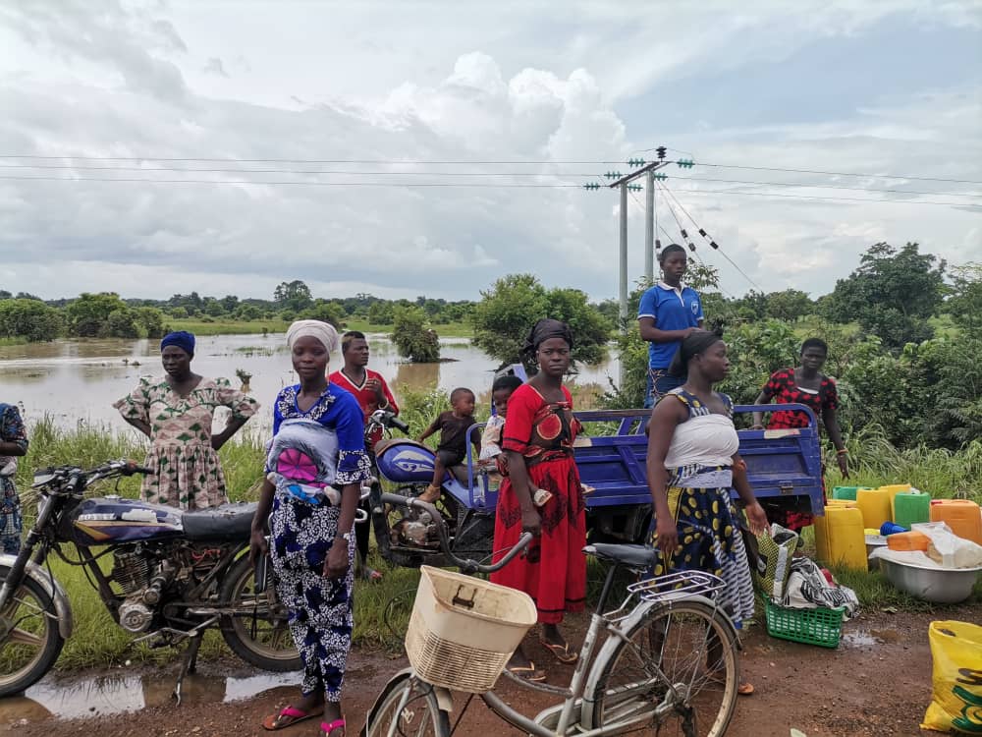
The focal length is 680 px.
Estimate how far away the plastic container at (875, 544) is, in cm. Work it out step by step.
Endpoints: (865, 529), (868, 570)
Physical size ~ 30.1 cm
Apparent size = sqrt((868 - 865)**2 + (570 - 529)**2) = 41 px
Depth = focal length * physical size / apparent size = 680 * 30.1 / 41 = 499.2 cm
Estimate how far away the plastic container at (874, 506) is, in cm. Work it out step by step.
Endpoints: (874, 488), (874, 528)
Physical size ~ 31.8 cm
Apparent size = 528 - 488 = 40 px
Depth = focal length * physical size / apparent size = 680 * 31.8 / 40 = 540.6 cm
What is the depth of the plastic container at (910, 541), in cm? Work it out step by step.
Endpoints: (886, 540), (929, 541)
Physical size ~ 28.7 cm
Apparent size = sqrt((929 - 886)**2 + (541 - 540)**2) = 43 px
Depth = focal length * physical size / apparent size = 680 * 28.7 / 43 = 453.9 cm
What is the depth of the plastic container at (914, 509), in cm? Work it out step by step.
Endpoints: (911, 490), (911, 528)
Physical size ~ 29.1 cm
Apparent size = 528 - 490 = 38 px
Depth = focal length * physical size / apparent size = 680 * 29.1 / 38 = 520.7 cm
